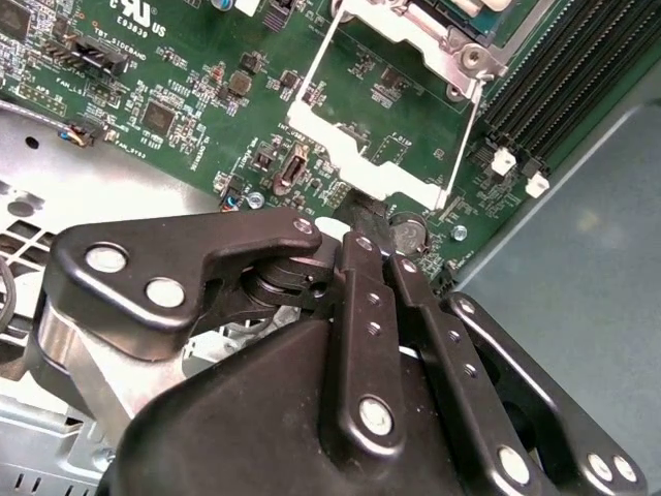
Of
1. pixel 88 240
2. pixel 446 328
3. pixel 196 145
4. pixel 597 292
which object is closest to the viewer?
pixel 88 240

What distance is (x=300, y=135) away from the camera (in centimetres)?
17.6

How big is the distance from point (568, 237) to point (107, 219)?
8.59 inches

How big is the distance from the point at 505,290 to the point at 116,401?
16.9cm

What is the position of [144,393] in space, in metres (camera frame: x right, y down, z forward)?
(-0.030, 0.024, 0.065)

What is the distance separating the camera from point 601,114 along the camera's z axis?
0.175 meters

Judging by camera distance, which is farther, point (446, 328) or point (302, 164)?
point (302, 164)

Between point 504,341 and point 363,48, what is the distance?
0.119 m

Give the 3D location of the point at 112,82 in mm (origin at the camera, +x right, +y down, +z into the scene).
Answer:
(-87, -65, 162)

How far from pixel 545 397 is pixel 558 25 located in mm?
139

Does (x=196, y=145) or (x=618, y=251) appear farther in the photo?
(x=196, y=145)

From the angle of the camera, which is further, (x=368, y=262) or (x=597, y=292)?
(x=597, y=292)

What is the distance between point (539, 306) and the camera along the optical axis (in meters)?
0.167

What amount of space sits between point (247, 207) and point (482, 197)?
0.113m

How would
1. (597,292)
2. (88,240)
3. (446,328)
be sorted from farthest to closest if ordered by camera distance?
(597,292) > (446,328) > (88,240)

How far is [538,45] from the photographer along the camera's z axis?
159 millimetres

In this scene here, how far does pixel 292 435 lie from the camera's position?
0.062 metres

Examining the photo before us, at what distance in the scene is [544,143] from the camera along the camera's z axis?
17.8 cm

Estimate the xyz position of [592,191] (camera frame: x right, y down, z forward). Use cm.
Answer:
(11.0, -2.3, 16.9)

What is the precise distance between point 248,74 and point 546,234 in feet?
0.475

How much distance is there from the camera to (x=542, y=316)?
16.3cm

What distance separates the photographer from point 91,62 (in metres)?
0.148

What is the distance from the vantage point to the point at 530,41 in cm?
15.8
